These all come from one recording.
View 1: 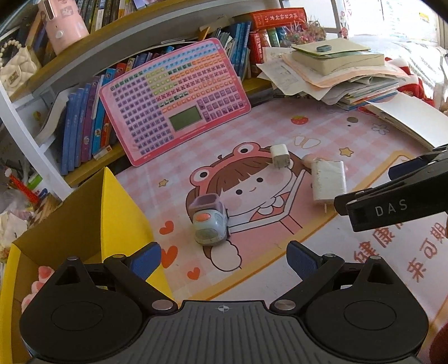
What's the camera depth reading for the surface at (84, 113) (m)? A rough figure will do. 0.42 m
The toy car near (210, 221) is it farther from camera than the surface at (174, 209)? no
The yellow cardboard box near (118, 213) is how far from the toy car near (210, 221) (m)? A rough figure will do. 0.10 m
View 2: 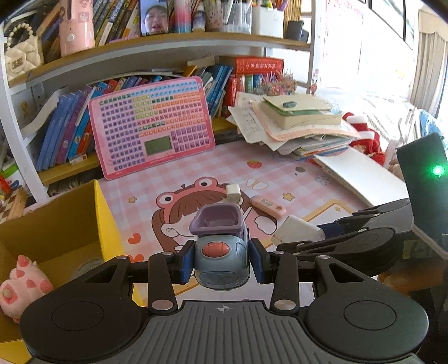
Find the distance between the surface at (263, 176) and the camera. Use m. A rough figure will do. 0.48 m
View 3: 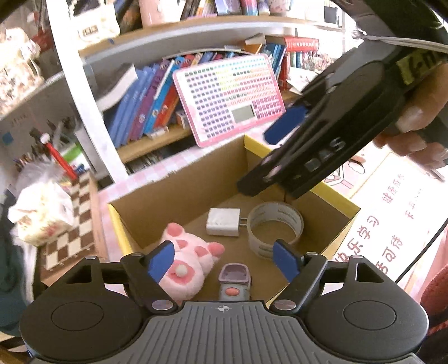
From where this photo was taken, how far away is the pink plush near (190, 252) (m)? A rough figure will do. 0.24 m
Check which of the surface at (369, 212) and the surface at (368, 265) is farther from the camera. the surface at (369, 212)
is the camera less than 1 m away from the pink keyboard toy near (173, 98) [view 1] yes
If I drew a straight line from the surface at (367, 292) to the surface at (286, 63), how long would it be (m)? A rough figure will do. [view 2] 1.08 m
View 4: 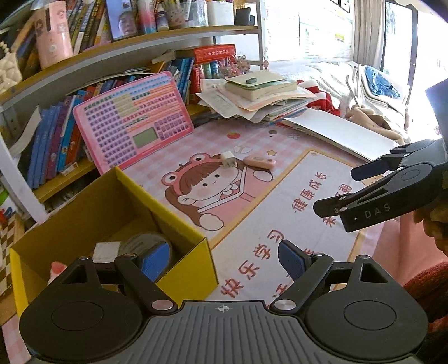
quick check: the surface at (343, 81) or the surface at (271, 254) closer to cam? the surface at (271, 254)
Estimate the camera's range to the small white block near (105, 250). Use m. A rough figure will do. 0.29 m
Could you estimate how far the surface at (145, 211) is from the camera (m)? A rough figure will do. 0.29 m
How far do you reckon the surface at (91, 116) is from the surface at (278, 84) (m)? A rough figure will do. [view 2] 0.60 m
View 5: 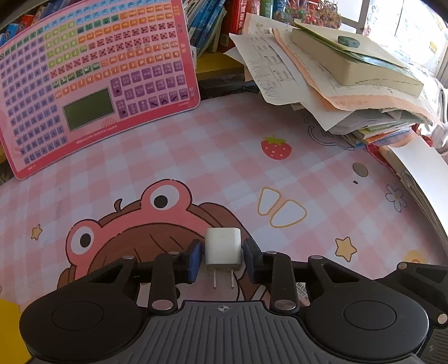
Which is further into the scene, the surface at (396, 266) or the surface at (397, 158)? the surface at (397, 158)
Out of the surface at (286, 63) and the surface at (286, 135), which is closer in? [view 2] the surface at (286, 135)
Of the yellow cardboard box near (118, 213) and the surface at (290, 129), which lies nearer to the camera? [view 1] the yellow cardboard box near (118, 213)
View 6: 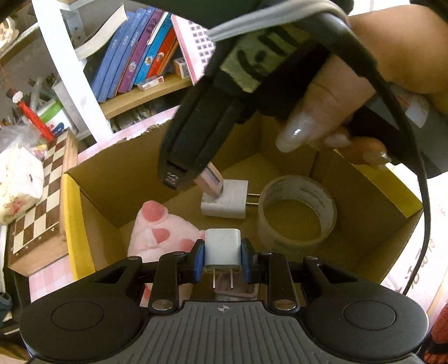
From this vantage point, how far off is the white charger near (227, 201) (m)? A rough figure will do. 0.23 m
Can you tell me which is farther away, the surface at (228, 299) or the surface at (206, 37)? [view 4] the surface at (206, 37)
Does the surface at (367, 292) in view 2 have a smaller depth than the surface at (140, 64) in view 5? yes
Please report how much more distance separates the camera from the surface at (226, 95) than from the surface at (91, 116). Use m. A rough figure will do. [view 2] 0.22 m
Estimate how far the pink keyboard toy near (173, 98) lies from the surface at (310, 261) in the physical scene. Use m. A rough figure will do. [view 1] 0.45 m
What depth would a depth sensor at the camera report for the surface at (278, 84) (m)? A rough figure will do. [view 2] 0.65 m
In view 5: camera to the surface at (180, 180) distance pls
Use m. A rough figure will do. 0.21 m
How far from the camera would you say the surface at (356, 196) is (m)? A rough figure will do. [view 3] 0.36 m
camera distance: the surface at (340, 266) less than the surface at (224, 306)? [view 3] no
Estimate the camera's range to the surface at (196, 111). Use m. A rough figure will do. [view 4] 0.66 m
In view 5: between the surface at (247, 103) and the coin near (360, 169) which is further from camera the surface at (247, 103)
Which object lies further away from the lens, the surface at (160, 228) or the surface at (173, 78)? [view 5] the surface at (173, 78)
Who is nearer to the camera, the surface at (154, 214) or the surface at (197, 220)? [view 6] the surface at (154, 214)
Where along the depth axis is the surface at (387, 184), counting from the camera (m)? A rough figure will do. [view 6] 0.13 m
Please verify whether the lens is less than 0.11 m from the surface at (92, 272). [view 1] yes
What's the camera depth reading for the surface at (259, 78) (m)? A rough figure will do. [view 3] 0.55 m
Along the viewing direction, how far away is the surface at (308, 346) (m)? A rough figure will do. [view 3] 0.04 m
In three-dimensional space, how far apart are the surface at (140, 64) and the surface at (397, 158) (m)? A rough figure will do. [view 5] 0.36 m
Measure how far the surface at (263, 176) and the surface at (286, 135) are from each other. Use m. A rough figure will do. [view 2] 0.12 m
